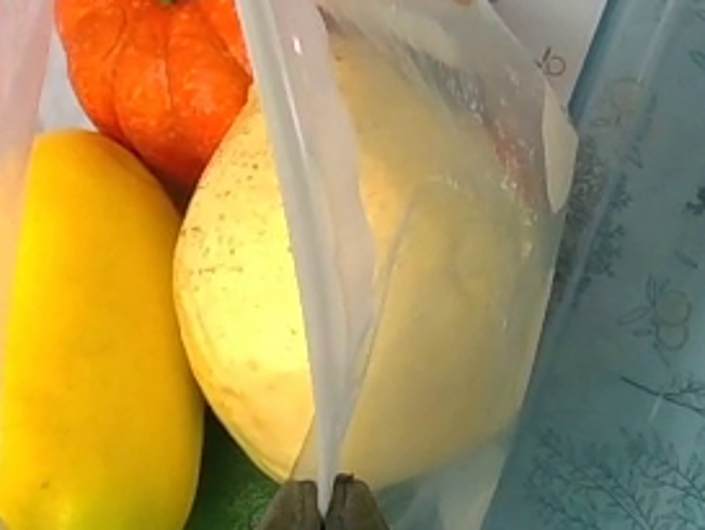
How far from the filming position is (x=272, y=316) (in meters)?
0.195

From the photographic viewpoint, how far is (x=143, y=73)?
242 millimetres

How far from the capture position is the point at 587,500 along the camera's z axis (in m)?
0.302

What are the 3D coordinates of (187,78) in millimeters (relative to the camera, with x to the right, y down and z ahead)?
(-38, -42, 238)

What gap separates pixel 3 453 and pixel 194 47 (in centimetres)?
10.1

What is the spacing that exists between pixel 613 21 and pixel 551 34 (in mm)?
19

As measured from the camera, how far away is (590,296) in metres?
0.300

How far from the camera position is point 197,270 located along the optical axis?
209 millimetres

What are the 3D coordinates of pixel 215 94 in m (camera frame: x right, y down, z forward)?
(-0.031, -0.038, 0.236)

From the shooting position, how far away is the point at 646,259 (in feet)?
0.951

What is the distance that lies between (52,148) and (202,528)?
0.093m

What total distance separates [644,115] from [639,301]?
0.052 meters

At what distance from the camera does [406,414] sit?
18.9 cm

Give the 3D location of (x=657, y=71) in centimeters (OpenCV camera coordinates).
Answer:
(8.4, -5.3, 28.7)

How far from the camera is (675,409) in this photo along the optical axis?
0.941 feet

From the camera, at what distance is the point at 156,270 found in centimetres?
22.5
